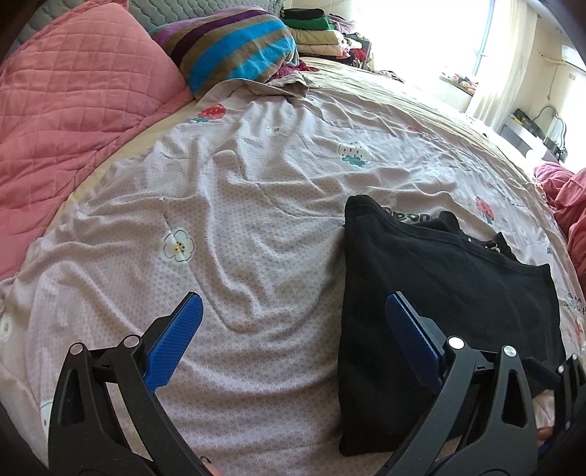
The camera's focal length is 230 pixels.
Depth to the surface at (468, 231), please. Answer: approximately 0.265 metres
At which pixel can you see the striped pillow, and how far away, in meters? Answer: (234, 51), 0.406 metres
How far are the surface at (178, 296) and the surface at (263, 397) from each other? Answer: approximately 0.098 metres
